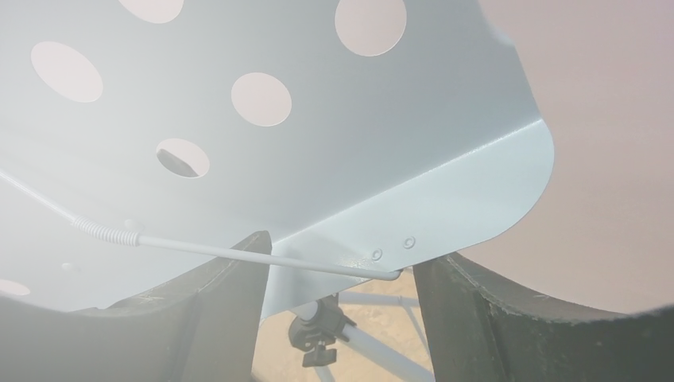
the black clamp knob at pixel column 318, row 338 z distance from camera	12 in.
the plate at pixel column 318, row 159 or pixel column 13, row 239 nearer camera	The plate at pixel column 318, row 159.
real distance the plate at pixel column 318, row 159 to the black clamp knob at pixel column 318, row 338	8 in.
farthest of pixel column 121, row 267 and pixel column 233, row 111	Pixel column 121, row 267.
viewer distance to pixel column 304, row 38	4 in.
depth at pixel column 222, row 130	5 in.
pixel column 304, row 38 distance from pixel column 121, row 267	6 in.
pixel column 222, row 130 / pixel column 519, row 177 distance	4 in.
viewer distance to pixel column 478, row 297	3 in.
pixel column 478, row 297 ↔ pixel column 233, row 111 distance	4 in.
